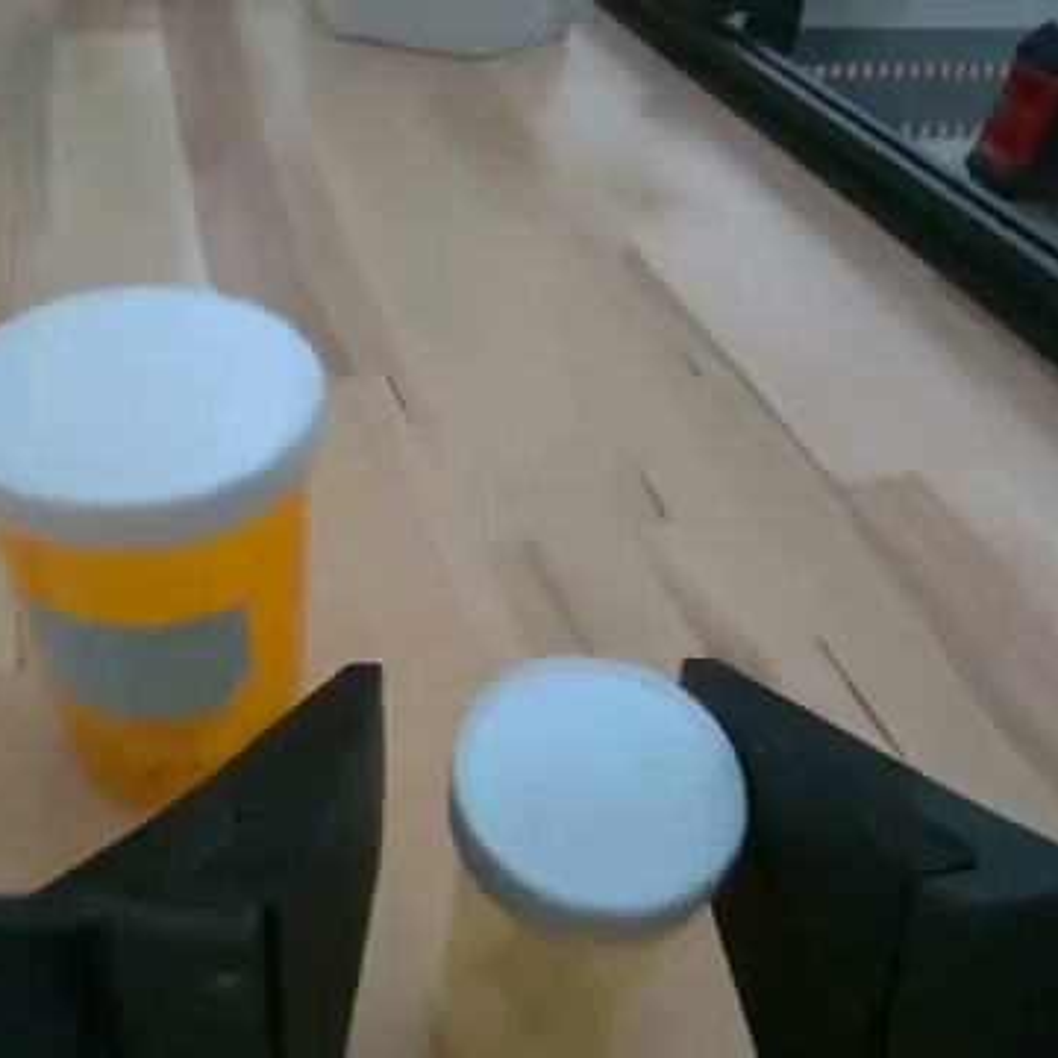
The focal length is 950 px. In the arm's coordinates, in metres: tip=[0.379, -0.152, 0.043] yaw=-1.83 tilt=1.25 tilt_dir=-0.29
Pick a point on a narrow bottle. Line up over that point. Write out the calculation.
Narrow bottle: at (598, 792)
Going straight down, the gripper lands at: (453, 914)
Offset right in the image ≈ 0.006 m
Offset up in the image ≈ -0.021 m (as if seen from straight overhead; perspective puts the point's pixel above the landing spot)
Image right, in the arm's axes = (cos(yaw), sin(yaw)) = (cos(-1.83), sin(-1.83)) = (-0.256, -0.967)
Image up, in the arm's axes = (-sin(yaw), cos(yaw)) = (0.967, -0.256)
Move = offset right * image right + offset up * image up = 0.006 * (-0.256, -0.967) + (-0.021) * (0.967, -0.256) = (-0.022, 0.000) m
New position = tip + move = (0.379, -0.152) + (-0.022, 0.000) = (0.357, -0.152) m
Length of the move = sqrt((-0.022)^2 + 0.000^2) = 0.022 m
Lined up to begin with (within 0.02 m)? 0.022 >= 0.02, so no
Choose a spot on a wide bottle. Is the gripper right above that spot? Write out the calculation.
Wide bottle: at (133, 442)
Going straight down, the gripper lands at: (453, 914)
Offset right in the image ≈ -0.045 m
Offset up in the image ≈ 0.019 m
Image right, in the arm's axes = (cos(yaw), sin(yaw)) = (cos(-1.83), sin(-1.83)) = (-0.256, -0.967)
Image up, in the arm's axes = (-sin(yaw), cos(yaw)) = (0.967, -0.256)
Move = offset right * image right + offset up * image up = -0.045 * (-0.256, -0.967) + 0.019 * (0.967, -0.256) = (0.030, 0.039) m
New position = tip + move = (0.379, -0.152) + (0.030, 0.039) = (0.409, -0.113) m
Length of the move = sqrt(0.030^2 + 0.039^2) = 0.049 m
Lined up (within 0.02 m)? 0.049 >= 0.02, so no
